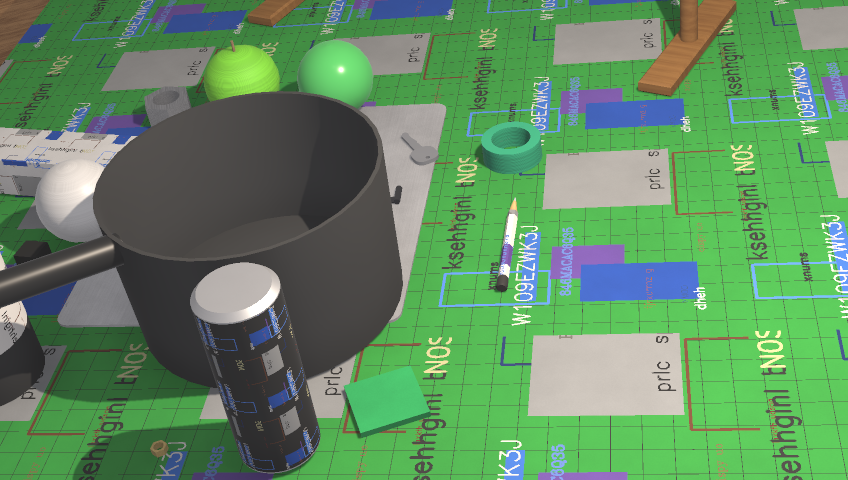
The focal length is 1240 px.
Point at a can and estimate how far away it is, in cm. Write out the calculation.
Pixel: (256, 366)
Edges: (215, 381), (299, 354)
Size in the image = √((299 − 215)² + (381 − 354)²) = 88 px
True size ≈ 5.2 cm
Distance from the camera = focal length × true size / size in the image = 1240 × 5.2 / 88 = 73.3 cm
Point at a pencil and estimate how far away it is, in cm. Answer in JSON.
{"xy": [507, 248], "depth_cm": 91.6}
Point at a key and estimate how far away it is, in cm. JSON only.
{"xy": [420, 152], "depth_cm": 103.6}
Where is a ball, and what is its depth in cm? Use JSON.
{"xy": [69, 200], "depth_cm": 96.0}
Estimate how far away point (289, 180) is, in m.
0.968
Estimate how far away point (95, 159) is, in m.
1.032
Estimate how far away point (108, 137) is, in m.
1.058
